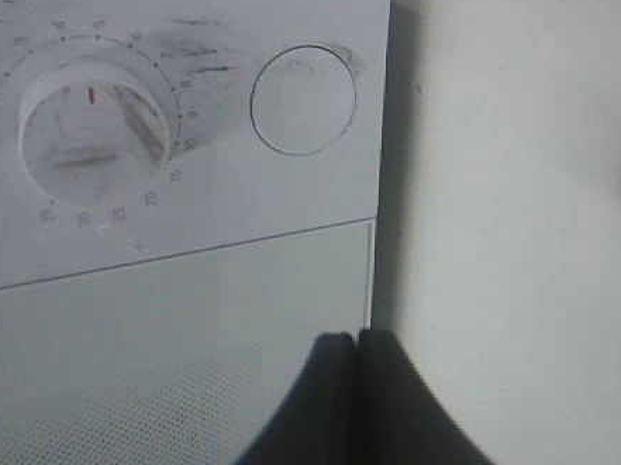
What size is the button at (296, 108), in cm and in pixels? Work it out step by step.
Actual span ≈ 3.5 cm
Edges: (264, 141), (342, 62)
Span in pixels = √((342 − 264)² + (141 − 62)²) = 111 px
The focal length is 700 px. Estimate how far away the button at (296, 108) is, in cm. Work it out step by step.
Distance = focal length × actual span ÷ span in pixels = 700 × 3.5 ÷ 111 = 22.1 cm
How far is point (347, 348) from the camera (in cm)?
10.8
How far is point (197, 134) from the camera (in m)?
0.210
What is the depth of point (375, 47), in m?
0.225
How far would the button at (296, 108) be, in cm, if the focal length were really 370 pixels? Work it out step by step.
Distance = focal length × actual span ÷ span in pixels = 370 × 3.5 ÷ 111 = 11.7 cm
